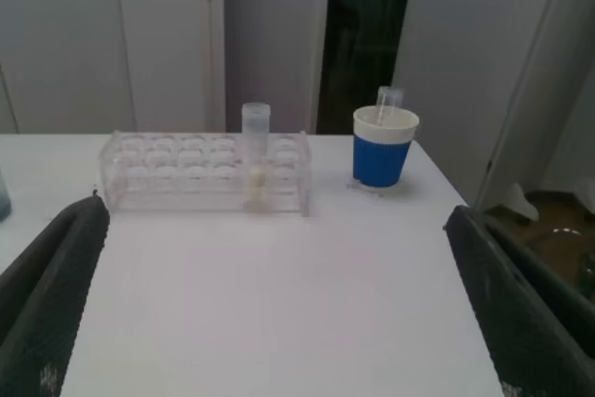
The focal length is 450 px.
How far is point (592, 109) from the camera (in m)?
1.667
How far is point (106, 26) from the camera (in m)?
1.298
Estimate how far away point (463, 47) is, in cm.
142.8
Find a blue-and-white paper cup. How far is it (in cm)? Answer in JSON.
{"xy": [382, 142], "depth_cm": 52.5}
